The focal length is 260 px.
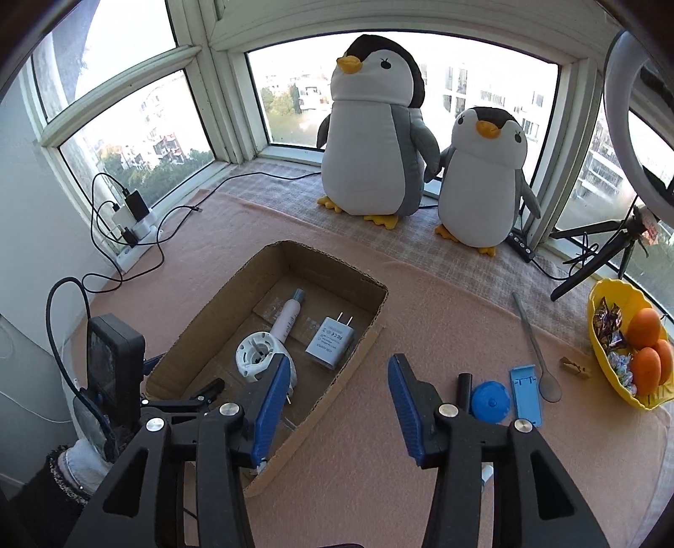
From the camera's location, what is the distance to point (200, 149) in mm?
566

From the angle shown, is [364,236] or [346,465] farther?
[364,236]

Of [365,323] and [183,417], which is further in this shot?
[365,323]

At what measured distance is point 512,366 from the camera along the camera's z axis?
0.256 m

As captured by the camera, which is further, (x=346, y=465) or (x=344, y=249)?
(x=344, y=249)

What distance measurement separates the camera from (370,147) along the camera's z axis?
330mm

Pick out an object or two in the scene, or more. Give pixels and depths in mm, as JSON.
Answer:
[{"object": "white charger", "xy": [330, 341], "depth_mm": 273}, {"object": "pink tube", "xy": [288, 322], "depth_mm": 301}, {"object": "blue disc", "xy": [490, 401], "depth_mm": 228}, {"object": "bench", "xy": [421, 329], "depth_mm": 302}]

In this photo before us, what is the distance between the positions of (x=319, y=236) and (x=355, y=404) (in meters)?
0.264

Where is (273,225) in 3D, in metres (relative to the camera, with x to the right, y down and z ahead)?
(-0.115, -0.120, 0.446)

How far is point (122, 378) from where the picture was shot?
0.473ft

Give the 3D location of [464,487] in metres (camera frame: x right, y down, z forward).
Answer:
(0.031, 0.047, 0.044)

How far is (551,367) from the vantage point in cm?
24.3

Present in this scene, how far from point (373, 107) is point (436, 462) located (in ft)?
1.226

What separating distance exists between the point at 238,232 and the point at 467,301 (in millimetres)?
400

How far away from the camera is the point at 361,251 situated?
0.384 m

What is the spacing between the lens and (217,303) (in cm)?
28.9

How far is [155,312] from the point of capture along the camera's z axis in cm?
36.4

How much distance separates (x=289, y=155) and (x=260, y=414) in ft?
2.099
